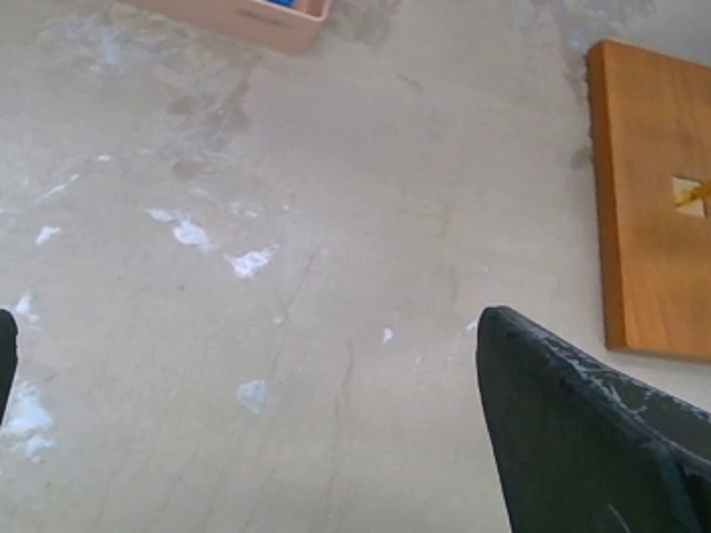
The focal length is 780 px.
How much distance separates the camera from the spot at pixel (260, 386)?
410 mm.
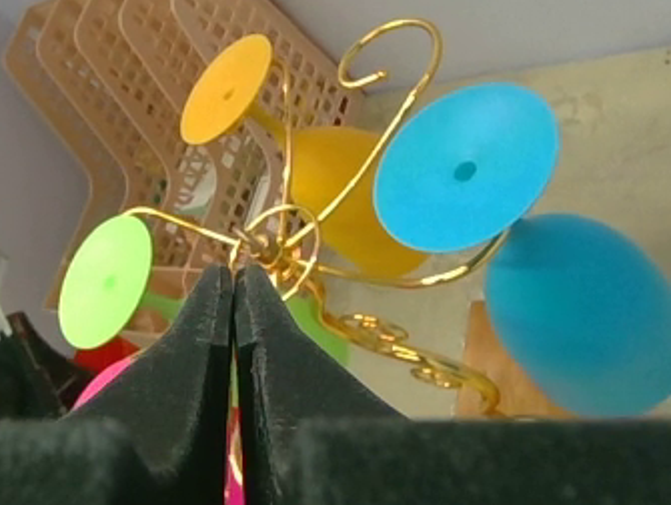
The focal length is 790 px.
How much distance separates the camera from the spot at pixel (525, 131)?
298 mm.
